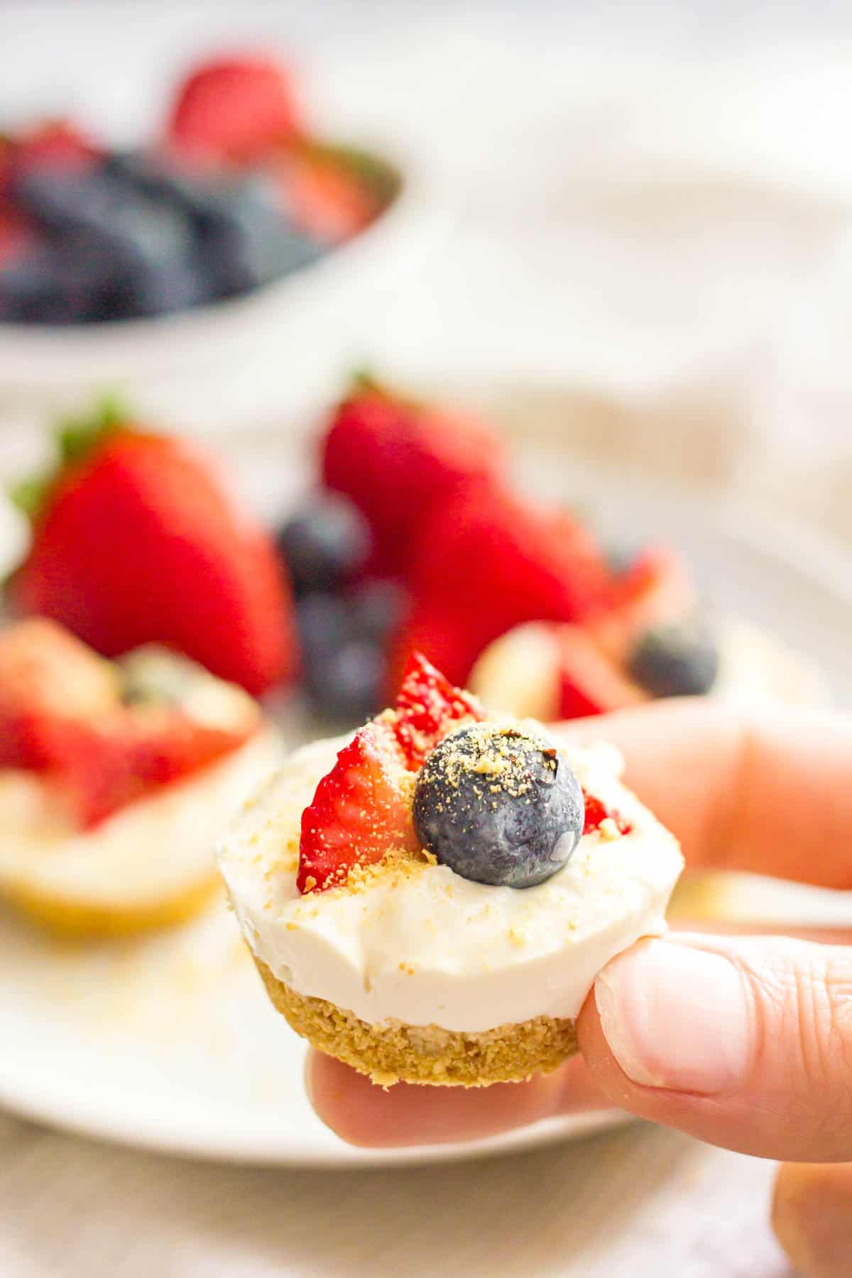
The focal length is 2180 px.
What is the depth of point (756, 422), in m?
0.43
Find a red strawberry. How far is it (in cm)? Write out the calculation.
Position in the image: (156, 556)
Endpoints: (54, 479), (294, 666)
Span in pixels = √((294 - 54)² + (666 - 479)²) = 304 px
True span ≈ 4.8 cm
Distance = focal length · true span / span in pixels = 2180 · 4.8 / 304 = 34.4 cm
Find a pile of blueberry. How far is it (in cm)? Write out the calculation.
Position in the image: (339, 608)
Endpoints: (321, 493), (356, 721)
Span in pixels = √((356 - 321)² + (721 - 493)²) = 231 px
True span ≈ 3.8 cm
Distance = focal length · true span / span in pixels = 2180 · 3.8 / 231 = 35.9 cm
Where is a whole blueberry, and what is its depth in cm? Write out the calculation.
Position in the image: (498, 805)
Endpoints: (423, 765), (574, 848)
Span in pixels = √((574 - 423)² + (848 - 765)²) = 172 px
True span ≈ 1.7 cm
Distance = focal length · true span / span in pixels = 2180 · 1.7 / 172 = 21.5 cm
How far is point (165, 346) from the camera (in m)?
0.41
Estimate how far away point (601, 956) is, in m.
0.22
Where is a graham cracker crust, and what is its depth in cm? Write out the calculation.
Position in the image: (426, 1044)
Endpoints: (275, 1006), (571, 1054)
Span in pixels = √((571 - 275)² + (1054 - 1006)²) = 300 px
True span ≈ 3.0 cm
Distance = focal length · true span / span in pixels = 2180 · 3.0 / 300 = 21.8 cm
